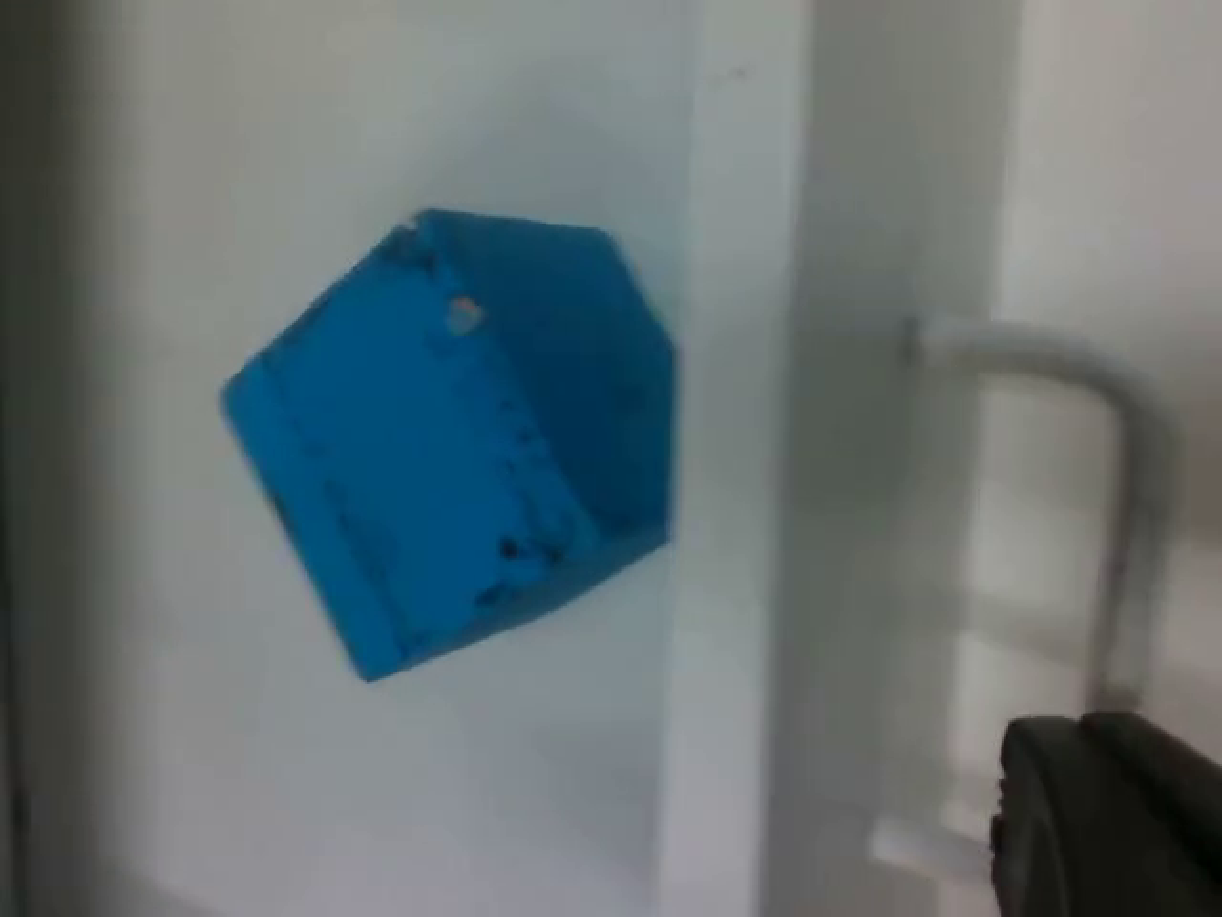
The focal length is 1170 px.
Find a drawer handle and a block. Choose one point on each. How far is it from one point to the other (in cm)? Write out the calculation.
Drawer handle: at (1140, 501), depth ≈ 15.8 cm
Block: at (461, 436), depth ≈ 15.8 cm
Difference across the image ≈ 9.1 cm
Depth difference = 15.8 - 15.8 = 0.0 cm
Distance = √(difference across the image² + depth difference²) = √(9.1² + 0.0²) = 9.1 cm
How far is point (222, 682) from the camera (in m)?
0.277
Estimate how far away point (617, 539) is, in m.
0.158
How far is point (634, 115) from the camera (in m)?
0.206
